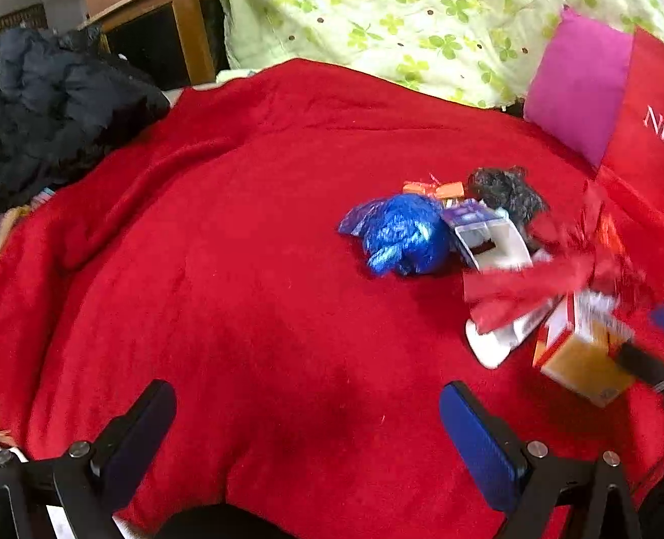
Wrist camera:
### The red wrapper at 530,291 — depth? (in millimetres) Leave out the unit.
165

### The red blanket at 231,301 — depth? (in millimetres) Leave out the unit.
256

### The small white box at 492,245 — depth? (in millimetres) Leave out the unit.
199

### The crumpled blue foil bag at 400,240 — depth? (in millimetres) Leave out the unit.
240

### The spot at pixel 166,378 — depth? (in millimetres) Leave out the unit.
210

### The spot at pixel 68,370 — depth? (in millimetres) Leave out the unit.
215

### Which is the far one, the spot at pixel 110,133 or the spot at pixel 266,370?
spot at pixel 110,133

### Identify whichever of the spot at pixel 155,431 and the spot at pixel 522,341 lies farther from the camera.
spot at pixel 522,341

